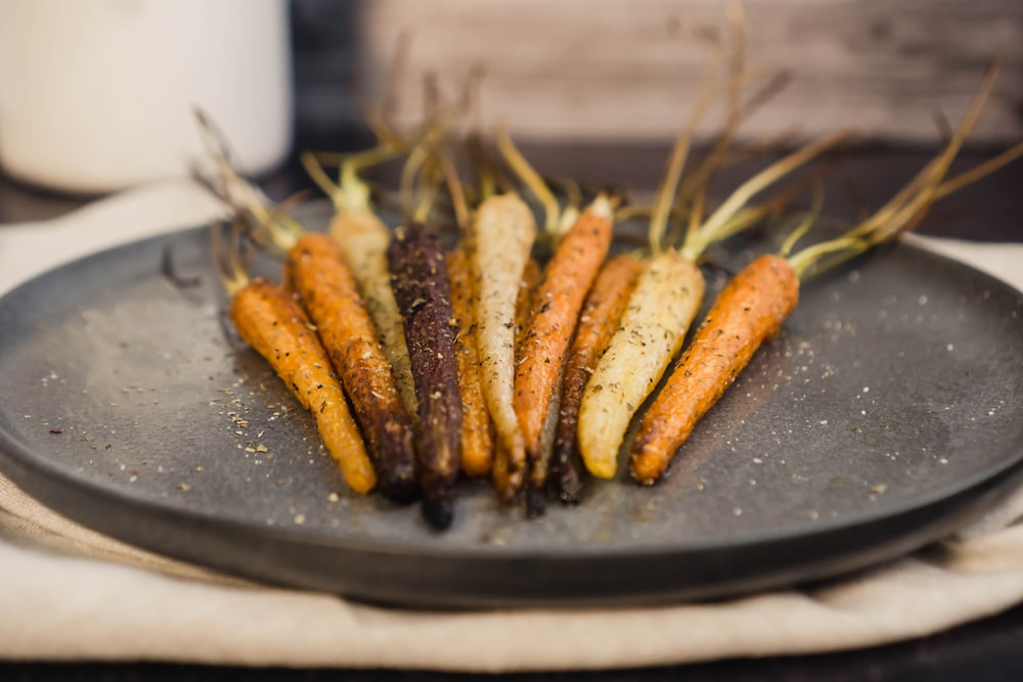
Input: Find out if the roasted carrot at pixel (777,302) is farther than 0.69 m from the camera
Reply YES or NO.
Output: NO.
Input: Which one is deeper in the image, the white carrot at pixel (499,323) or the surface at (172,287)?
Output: The surface at (172,287).
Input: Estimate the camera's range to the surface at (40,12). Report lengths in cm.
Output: Roughly 48.1 cm.
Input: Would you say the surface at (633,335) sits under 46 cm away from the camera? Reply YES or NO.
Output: YES.
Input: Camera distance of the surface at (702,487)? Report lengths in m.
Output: Roughly 0.323 m.
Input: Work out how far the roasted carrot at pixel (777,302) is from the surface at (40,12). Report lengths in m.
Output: Roughly 0.262 m.
